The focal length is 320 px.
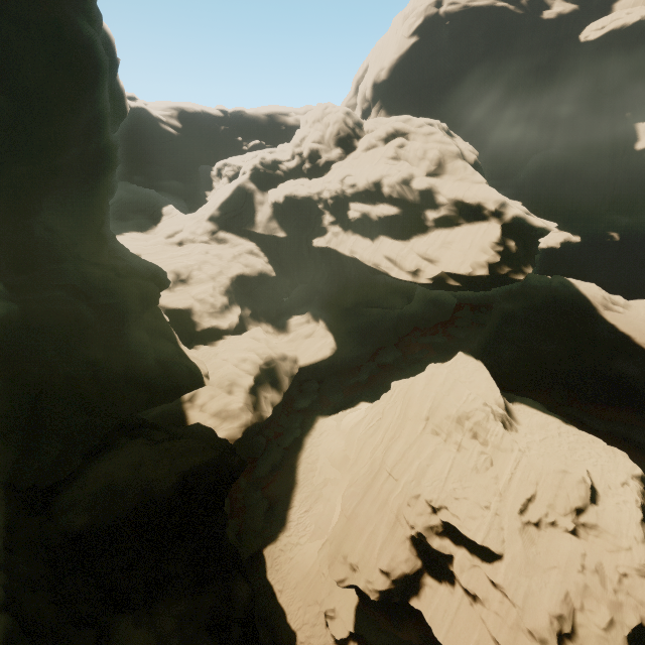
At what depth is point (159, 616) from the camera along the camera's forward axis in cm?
1105

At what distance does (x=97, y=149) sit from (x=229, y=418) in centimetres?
1793

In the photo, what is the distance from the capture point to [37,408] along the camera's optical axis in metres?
12.5

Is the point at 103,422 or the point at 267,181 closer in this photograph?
the point at 103,422

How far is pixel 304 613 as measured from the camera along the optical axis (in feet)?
56.7

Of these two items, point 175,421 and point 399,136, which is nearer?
point 175,421

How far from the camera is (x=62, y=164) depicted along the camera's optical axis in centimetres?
1551

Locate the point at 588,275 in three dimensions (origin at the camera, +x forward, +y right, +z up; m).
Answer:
(49.88, 41.07, 7.25)

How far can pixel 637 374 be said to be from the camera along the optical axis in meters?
26.7

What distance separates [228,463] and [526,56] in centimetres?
8072

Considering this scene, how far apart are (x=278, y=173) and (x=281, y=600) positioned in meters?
43.5

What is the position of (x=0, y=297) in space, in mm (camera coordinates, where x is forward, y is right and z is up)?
(13336, -13315, 1021)

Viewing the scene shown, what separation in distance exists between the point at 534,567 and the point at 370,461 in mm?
9371

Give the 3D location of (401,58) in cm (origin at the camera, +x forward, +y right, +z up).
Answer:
(6706, 1645, 5480)

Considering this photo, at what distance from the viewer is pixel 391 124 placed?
121 ft

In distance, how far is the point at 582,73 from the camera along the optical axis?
55.1 m

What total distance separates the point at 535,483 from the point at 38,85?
29.7 metres

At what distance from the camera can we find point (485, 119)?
64438 millimetres

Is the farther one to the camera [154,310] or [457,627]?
[154,310]

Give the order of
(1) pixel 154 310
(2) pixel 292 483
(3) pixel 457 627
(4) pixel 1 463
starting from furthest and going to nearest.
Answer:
1. (2) pixel 292 483
2. (1) pixel 154 310
3. (3) pixel 457 627
4. (4) pixel 1 463

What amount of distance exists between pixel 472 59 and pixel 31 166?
7801 cm

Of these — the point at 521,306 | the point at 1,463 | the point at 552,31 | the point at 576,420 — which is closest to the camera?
the point at 1,463

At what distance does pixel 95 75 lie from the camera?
15.3 metres
